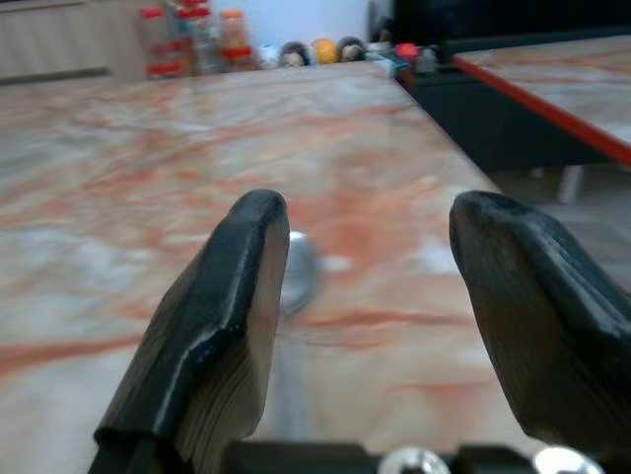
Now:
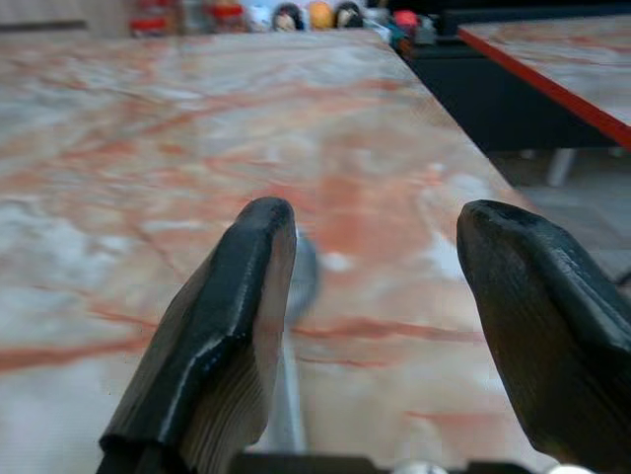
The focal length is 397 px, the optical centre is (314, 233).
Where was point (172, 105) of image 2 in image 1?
[186, 137]
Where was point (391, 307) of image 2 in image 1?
[386, 299]
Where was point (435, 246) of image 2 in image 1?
[428, 246]
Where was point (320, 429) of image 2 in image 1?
[321, 399]
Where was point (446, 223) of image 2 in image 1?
[438, 227]
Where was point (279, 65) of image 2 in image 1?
[285, 97]
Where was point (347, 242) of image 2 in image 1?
[347, 246]
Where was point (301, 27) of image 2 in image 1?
[308, 63]
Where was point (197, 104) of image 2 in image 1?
[210, 135]
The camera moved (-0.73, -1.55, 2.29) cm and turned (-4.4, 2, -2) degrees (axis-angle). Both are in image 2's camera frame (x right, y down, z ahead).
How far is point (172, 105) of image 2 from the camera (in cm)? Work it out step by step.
In image 1: (186, 137)
Lens distortion: small
Corrected for the turn = (186, 137) rotated by (4.4, -2, 2) degrees = (172, 98)
Disparity in y = 98 - 105 = -7 px, too small to triangulate
Estimated depth ≈ 42.6 cm
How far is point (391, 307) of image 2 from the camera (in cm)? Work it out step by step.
In image 1: (386, 299)
Lens distortion: small
Corrected for the turn = (386, 299) rotated by (4.4, -2, 2) degrees = (369, 270)
Disparity in y = 270 - 307 = -37 px
Pixels from centre = 270 - 233 = 37 px
Depth = (focal length * move down - pixels from centre * move ahead) / disparity = (397 * (-1.55) - 37 * 2.29) / (-37) = (-615.35 - 84.73) / (-37) = -700.08 / (-37) = 18.9 cm
